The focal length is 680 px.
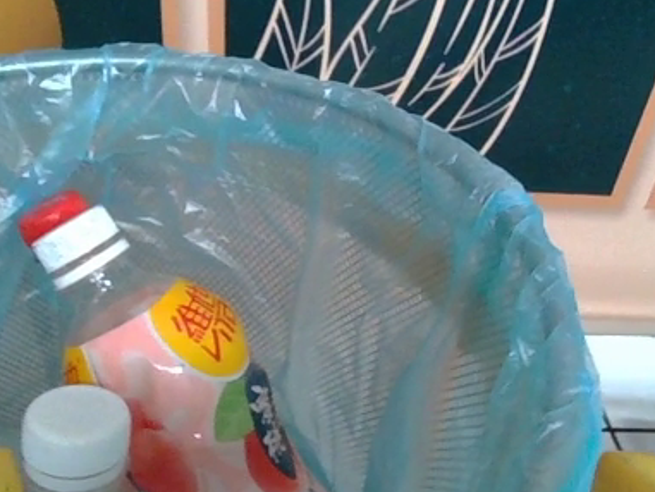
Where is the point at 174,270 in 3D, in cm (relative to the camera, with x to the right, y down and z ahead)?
(-7.4, 1.2, 32.6)

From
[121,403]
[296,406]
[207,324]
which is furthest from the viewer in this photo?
[296,406]

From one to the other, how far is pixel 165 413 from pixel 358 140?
0.125 metres

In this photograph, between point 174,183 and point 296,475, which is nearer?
point 296,475

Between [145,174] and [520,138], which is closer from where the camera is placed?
[145,174]

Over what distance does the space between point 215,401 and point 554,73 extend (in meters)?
0.364

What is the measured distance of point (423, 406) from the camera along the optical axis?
0.244m

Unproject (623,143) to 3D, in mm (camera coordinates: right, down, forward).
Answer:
(224, -78, 524)

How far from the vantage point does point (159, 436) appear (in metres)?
0.235

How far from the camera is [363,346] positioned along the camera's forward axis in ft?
0.950

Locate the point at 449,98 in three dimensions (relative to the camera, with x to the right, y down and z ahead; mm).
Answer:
(88, -106, 494)

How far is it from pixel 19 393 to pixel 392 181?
0.686ft

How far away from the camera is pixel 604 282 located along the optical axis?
1.989 feet

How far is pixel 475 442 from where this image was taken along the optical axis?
0.656 ft

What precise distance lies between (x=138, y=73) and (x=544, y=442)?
0.213m

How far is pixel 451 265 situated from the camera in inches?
9.11

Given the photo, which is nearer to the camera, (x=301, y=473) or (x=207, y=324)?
(x=207, y=324)

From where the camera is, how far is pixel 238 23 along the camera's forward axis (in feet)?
1.478

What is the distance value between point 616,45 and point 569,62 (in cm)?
3.2

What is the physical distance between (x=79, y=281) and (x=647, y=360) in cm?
48.6

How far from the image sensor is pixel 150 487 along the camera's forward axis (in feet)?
0.797

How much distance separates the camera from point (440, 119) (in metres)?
0.503

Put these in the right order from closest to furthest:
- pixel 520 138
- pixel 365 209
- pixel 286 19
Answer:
pixel 365 209 → pixel 286 19 → pixel 520 138
